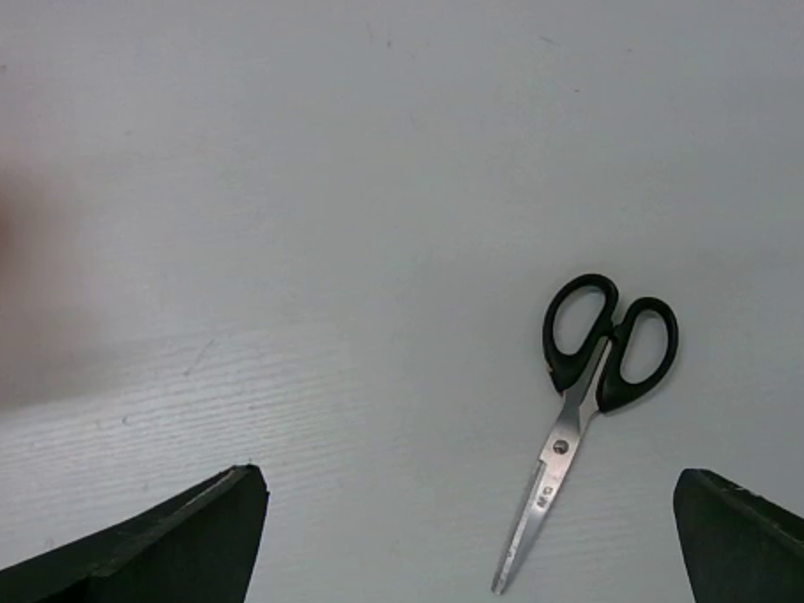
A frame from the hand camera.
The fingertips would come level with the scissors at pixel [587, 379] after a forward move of 5.4 in.
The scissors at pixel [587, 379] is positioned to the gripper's right.
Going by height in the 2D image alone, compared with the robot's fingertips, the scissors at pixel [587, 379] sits higher.
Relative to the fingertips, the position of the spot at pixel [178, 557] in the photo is lower.
